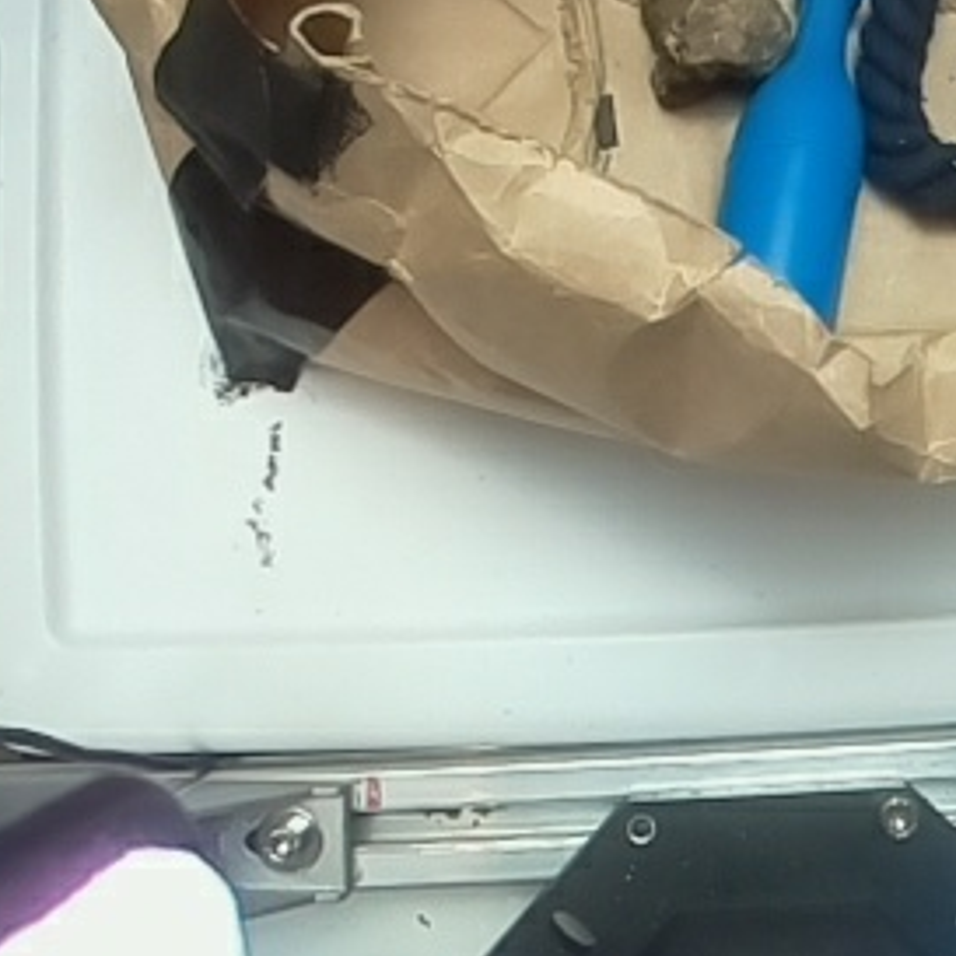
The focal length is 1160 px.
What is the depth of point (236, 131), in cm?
19.8
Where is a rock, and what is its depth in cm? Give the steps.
Position in the image: (719, 33)
Opposite edges: (649, 36), (789, 36)
Size in the image = 789 − 649 = 140 px
Real size ≈ 3.4 cm
Depth = focal length × real size ÷ size in the image = 1160 × 3.4 ÷ 140 = 28.2 cm
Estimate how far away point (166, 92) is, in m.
0.202
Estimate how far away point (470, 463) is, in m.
0.290
